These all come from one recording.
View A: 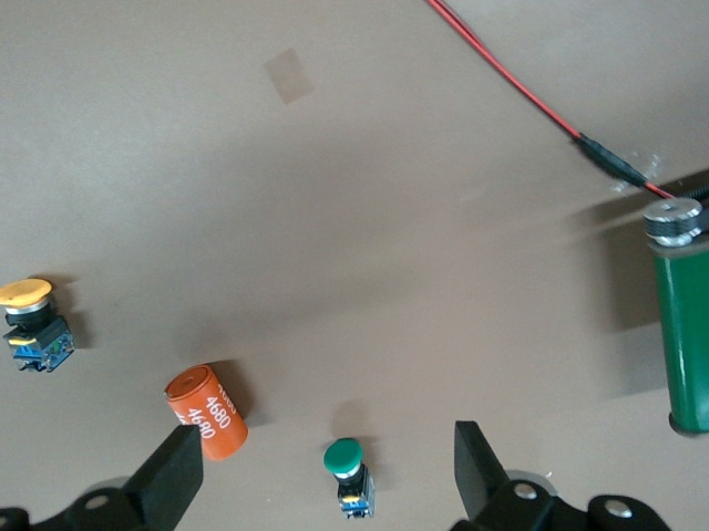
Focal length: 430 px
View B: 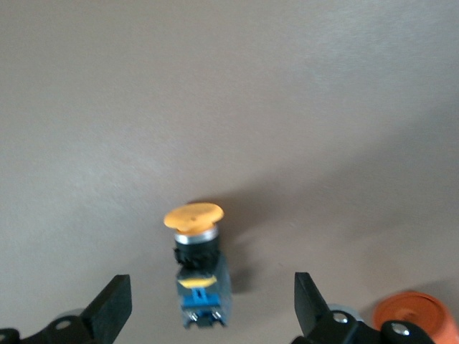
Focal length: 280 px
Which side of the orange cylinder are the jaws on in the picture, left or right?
left
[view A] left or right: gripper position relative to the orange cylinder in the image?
right
